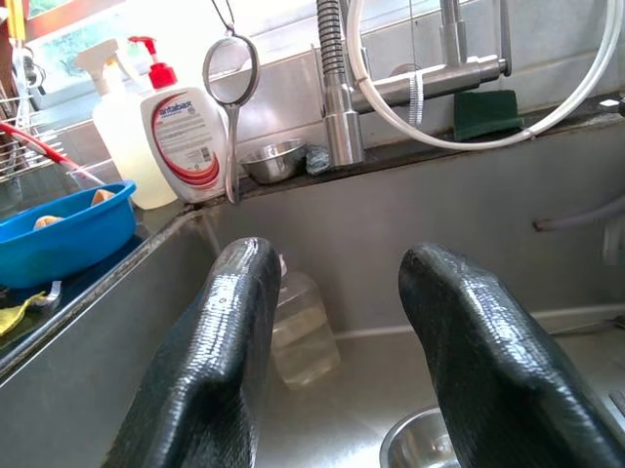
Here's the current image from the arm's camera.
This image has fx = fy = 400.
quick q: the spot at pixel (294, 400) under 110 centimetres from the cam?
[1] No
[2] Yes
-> 2
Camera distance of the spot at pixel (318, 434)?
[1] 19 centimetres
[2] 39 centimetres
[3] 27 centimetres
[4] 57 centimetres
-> 2
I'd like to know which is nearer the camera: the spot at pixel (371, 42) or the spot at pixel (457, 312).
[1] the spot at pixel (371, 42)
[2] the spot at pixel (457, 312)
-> 2
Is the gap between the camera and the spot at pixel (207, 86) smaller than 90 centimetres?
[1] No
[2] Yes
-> 2
